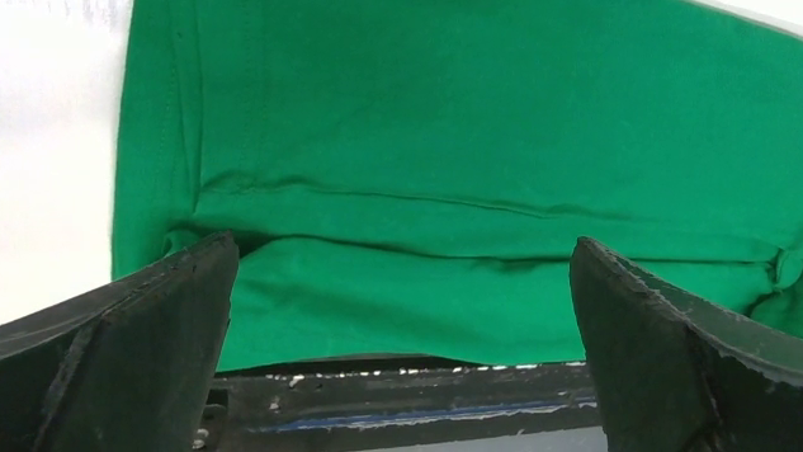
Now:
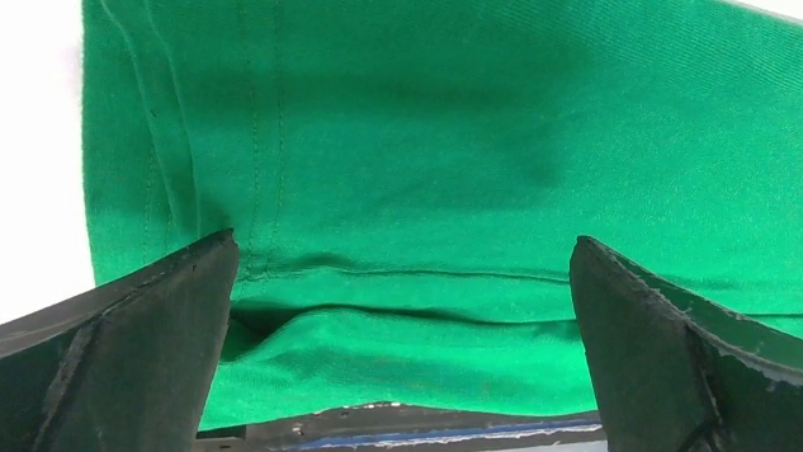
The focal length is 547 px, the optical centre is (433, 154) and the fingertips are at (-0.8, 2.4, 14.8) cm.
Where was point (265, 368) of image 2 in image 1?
[246, 296]
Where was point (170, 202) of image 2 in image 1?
[183, 117]
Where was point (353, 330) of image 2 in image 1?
[320, 261]
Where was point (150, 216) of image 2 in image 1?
[166, 132]
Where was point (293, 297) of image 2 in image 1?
[271, 224]
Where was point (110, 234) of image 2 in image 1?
[134, 148]
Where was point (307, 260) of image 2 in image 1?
[284, 181]
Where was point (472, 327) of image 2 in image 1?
[419, 258]
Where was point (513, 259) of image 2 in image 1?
[446, 184]
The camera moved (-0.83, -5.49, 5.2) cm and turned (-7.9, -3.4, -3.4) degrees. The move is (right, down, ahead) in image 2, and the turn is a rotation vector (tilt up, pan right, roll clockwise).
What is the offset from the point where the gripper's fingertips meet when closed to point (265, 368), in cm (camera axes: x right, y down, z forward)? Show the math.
In image 1: (246, 296)
Lens distortion: small
Without the rotation = (246, 296) rotated by (7.9, 3.4, 3.4) degrees = (280, 206)
Parallax in y = 206 - 368 = -162 px
Pixels from centre = 206 - 154 = 52 px
Depth = (focal length * move down - pixels from centre * move ahead) / parallax = (547 * (-5.49) - 52 * 5.2) / (-162) = (-3003.03 - 270.4) / (-162) = -3273.43 / (-162) = 20.2 cm
Right of the camera = (x - centre x) * depth / focal length = (265 - 433) * 20.2 / 547 = -6.2 cm
Down from the camera = (y - centre y) * depth / focal length = (368 - 154) * 20.2 / 547 = 7.9 cm
Offset = (right, down, depth) - fingertips = (-6.2, 7.9, 20.2) - (-0.8, 2.4, 14.8) = (-5.4, 5.5, 5.4) cm
If I closed now, would that point be between the fingertips? no
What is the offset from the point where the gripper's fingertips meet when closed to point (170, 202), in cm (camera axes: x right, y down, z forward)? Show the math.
In image 1: (183, 117)
Lens distortion: small
Without the rotation = (183, 117) rotated by (7.9, 3.4, 3.4) degrees = (221, 28)
Parallax in y = 28 - 202 = -174 px
Pixels from centre = 28 - 154 = -126 px
Depth = (focal length * move down - pixels from centre * move ahead) / parallax = (547 * (-5.49) - (-126) * 5.2) / (-174) = (-3003.03 - (-655.2)) / (-174) = -2347.83 / (-174) = 13.5 cm
Right of the camera = (x - centre x) * depth / focal length = (170 - 433) * 13.5 / 547 = -6.5 cm
Down from the camera = (y - centre y) * depth / focal length = (202 - 154) * 13.5 / 547 = 1.2 cm
Offset = (right, down, depth) - fingertips = (-6.5, 1.2, 13.5) - (-0.8, 2.4, 14.8) = (-5.7, -1.2, -1.3) cm
If I closed now, would that point be between the fingertips? no
